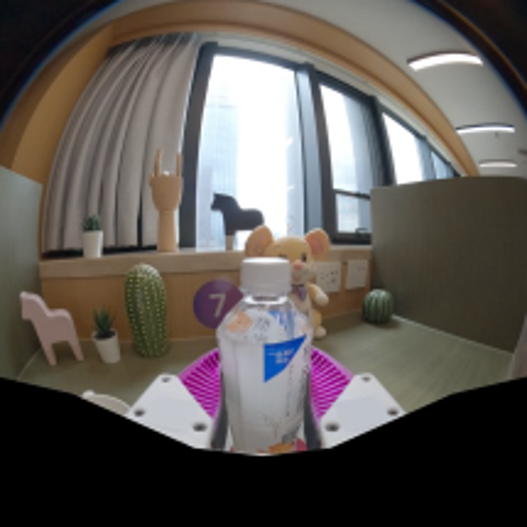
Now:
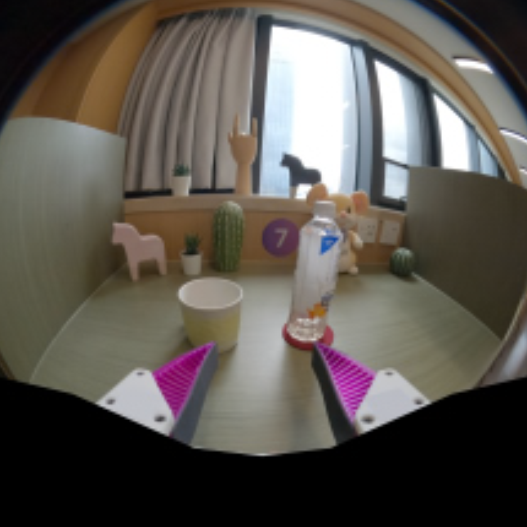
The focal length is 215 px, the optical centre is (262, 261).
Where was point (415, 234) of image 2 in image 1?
[387, 269]
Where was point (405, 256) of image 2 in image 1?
[382, 299]
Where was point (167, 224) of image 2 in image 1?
[81, 294]
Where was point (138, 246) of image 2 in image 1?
[47, 324]
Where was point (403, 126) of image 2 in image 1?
[351, 152]
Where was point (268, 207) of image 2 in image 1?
[196, 266]
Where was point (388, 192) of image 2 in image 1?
[342, 227]
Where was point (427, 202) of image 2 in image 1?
[398, 228]
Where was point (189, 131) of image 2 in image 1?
[113, 176]
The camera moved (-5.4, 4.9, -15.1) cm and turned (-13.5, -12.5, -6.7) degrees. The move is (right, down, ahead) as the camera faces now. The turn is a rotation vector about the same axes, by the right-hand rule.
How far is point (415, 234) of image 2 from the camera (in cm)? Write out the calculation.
In image 1: (387, 269)
Lens distortion: too large to triangulate
Estimated depth ≈ 63.1 cm
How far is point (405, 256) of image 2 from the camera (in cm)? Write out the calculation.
In image 1: (382, 299)
Lens distortion: too large to triangulate
Estimated depth ≈ 59.7 cm
